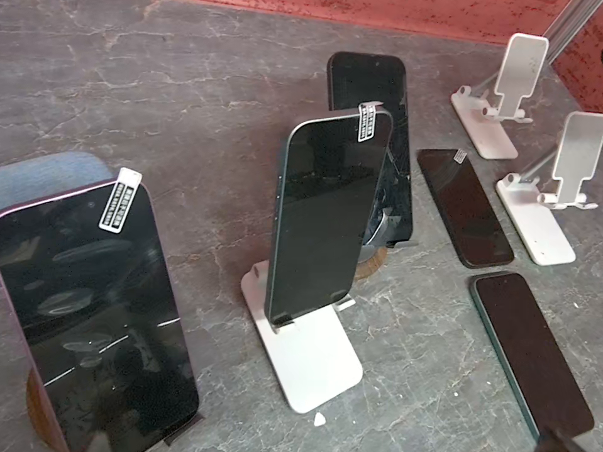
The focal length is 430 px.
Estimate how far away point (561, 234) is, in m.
0.516
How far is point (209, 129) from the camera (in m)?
0.429
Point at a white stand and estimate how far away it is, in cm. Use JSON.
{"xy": [312, 356], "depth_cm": 33.1}
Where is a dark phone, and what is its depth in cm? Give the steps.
Position in the image: (459, 196)
Endpoints: (436, 149), (491, 265)
Size in the image = √((491 − 436)² + (265 − 149)²) = 128 px
Actual size ≈ 14.6 cm
Distance = focal length × actual size / size in the image = 430 × 14.6 / 128 = 49.0 cm
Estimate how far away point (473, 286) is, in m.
0.425
